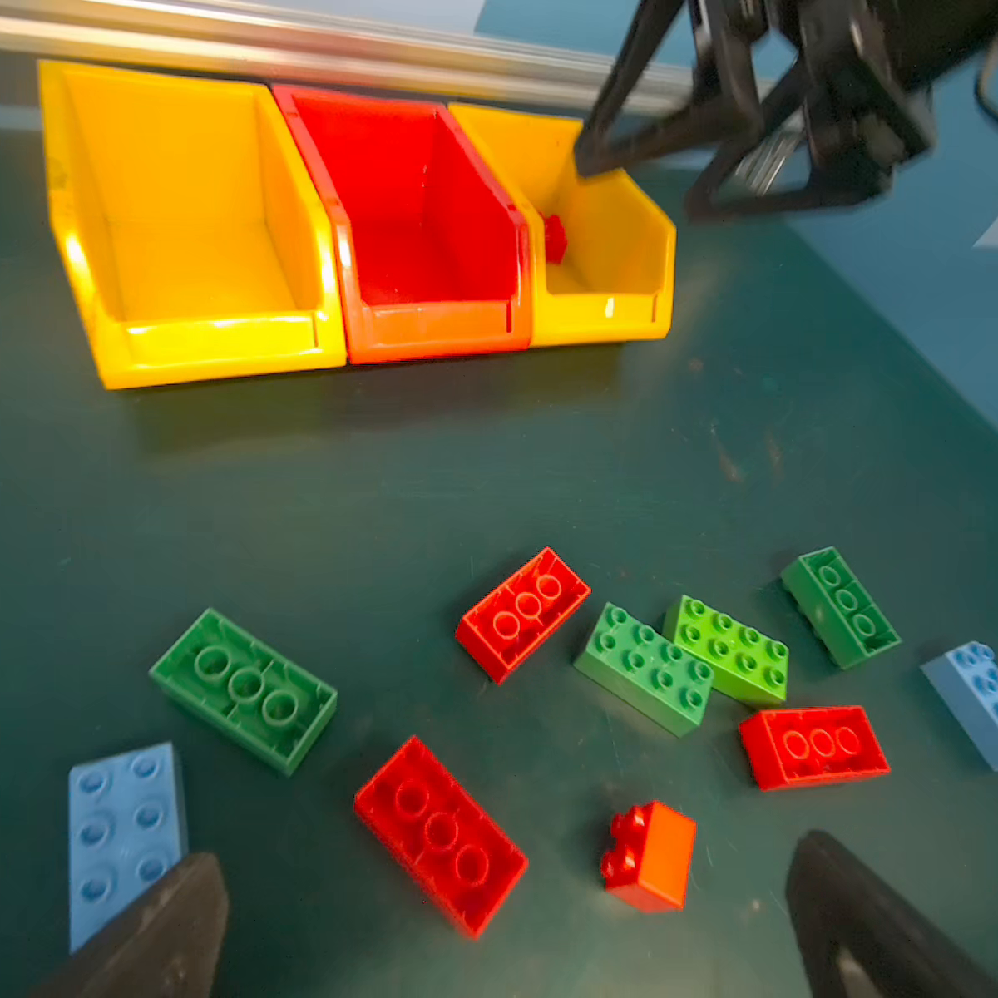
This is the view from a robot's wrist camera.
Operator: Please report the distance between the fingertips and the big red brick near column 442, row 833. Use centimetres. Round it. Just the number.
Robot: 13
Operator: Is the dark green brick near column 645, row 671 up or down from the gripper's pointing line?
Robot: down
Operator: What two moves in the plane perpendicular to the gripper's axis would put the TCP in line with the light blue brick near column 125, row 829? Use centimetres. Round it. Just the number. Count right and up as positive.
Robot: (-12, -8)
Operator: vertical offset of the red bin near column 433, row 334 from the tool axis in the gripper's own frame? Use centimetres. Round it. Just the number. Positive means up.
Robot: 4
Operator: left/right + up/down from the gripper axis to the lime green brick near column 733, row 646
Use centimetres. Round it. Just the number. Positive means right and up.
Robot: (13, -9)
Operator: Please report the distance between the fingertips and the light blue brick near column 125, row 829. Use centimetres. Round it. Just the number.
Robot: 16
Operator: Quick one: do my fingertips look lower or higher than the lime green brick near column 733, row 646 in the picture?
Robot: lower
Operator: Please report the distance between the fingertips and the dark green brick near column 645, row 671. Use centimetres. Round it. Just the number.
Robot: 19
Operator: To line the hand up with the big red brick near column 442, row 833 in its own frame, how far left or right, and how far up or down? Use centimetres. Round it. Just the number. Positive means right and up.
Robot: (-2, -10)
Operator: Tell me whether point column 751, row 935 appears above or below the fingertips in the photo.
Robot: below
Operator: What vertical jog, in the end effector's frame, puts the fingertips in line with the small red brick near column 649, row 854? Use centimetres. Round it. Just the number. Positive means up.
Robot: -11
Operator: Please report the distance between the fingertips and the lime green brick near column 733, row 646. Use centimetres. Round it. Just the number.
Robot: 24
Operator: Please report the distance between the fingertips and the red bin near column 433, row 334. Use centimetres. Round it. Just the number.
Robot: 29
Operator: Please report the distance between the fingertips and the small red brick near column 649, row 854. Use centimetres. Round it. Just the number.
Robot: 15
